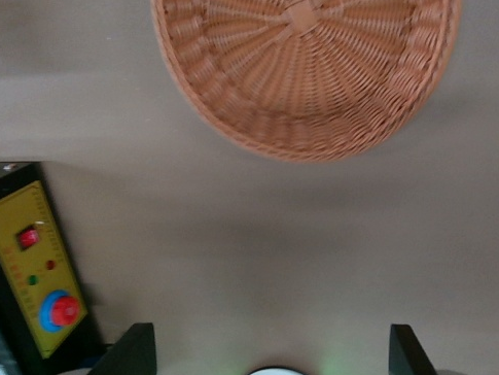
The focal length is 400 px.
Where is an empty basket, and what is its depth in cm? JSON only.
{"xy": [303, 42], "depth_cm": 42.5}
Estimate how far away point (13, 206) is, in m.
0.494
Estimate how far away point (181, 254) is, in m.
0.582
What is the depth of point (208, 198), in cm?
53.5
